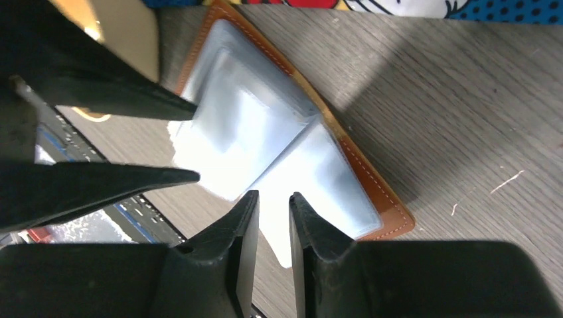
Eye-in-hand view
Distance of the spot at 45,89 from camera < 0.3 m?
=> yes
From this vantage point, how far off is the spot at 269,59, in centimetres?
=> 15.1 cm
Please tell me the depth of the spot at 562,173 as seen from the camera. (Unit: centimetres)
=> 11.4 cm
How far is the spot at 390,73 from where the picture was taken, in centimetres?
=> 12.9 cm
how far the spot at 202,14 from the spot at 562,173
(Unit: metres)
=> 0.189 m
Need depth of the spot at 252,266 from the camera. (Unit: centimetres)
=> 12.0 cm
